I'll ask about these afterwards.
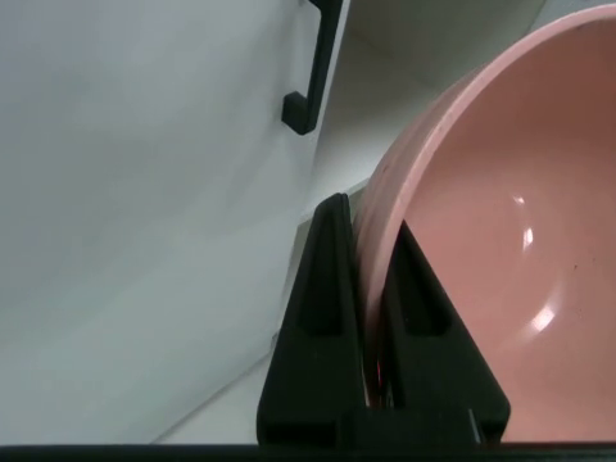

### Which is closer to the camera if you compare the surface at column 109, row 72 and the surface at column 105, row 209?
the surface at column 109, row 72

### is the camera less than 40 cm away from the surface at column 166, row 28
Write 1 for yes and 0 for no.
1

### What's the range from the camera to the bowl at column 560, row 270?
approx. 17.2 cm

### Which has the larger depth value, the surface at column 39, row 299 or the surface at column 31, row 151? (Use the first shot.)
the surface at column 39, row 299

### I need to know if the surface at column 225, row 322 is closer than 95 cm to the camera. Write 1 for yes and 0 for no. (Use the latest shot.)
1

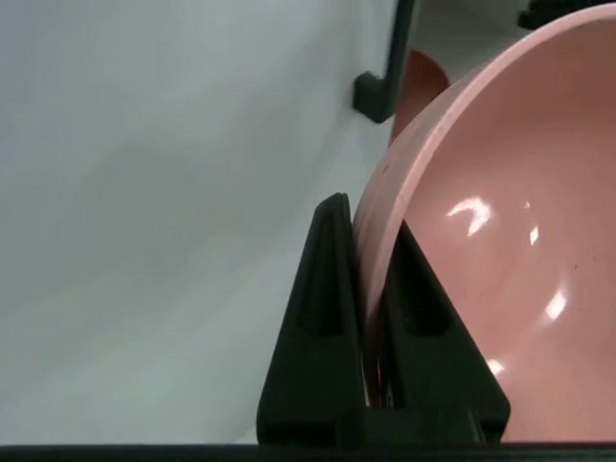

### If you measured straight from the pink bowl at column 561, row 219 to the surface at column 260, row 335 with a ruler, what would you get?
approx. 22.5 cm

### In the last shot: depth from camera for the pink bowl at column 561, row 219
approx. 16.7 cm

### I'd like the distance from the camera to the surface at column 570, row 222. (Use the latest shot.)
approx. 16.6 cm

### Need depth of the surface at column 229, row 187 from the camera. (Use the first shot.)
approx. 26.9 cm

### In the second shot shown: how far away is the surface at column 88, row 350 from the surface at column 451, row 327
approx. 16.4 cm

